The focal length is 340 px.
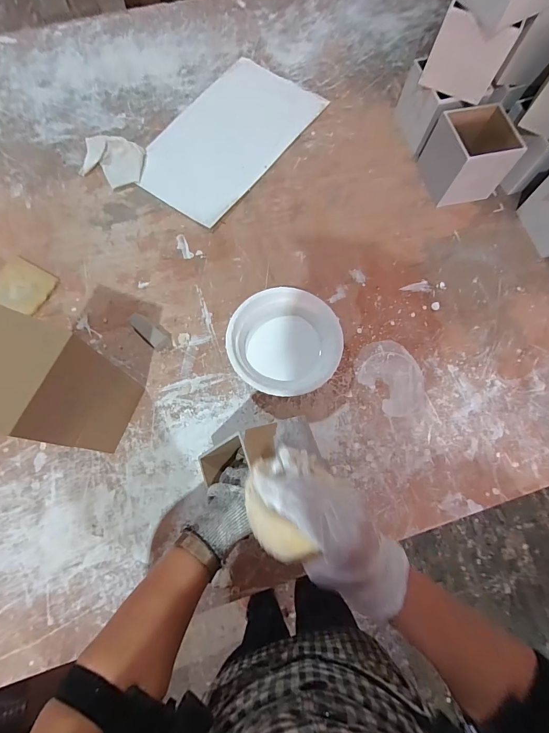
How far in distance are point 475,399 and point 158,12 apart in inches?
43.54

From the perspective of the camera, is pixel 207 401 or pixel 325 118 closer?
pixel 207 401

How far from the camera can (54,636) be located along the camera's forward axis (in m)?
0.434

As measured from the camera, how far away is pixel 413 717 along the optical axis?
1.104ft

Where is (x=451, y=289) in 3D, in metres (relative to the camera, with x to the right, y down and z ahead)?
(0.318, -0.138, 0.612)

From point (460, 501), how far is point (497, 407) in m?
0.164

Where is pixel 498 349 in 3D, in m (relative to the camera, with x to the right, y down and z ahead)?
(0.378, -0.029, 0.575)

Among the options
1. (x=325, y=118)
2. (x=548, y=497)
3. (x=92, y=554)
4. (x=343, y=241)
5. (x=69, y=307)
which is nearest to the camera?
(x=92, y=554)

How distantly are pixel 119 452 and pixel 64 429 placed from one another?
14.8 cm

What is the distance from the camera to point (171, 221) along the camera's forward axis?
635mm

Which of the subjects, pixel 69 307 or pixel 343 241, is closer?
pixel 69 307

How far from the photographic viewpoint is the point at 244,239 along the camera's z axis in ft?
2.052

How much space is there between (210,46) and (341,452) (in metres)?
0.933

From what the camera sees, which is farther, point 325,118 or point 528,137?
point 325,118

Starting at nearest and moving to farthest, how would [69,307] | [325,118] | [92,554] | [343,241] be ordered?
1. [92,554]
2. [69,307]
3. [343,241]
4. [325,118]

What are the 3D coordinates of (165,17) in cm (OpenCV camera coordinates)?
(-25.8, -81.8, 79.1)

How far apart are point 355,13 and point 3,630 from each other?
137.9 cm

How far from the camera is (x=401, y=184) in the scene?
2.220 feet

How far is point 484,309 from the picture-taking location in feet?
1.976

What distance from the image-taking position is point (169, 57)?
0.757 m

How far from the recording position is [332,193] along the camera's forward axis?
670 millimetres

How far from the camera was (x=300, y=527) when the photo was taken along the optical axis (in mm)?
304

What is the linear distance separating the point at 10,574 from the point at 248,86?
99.0 cm
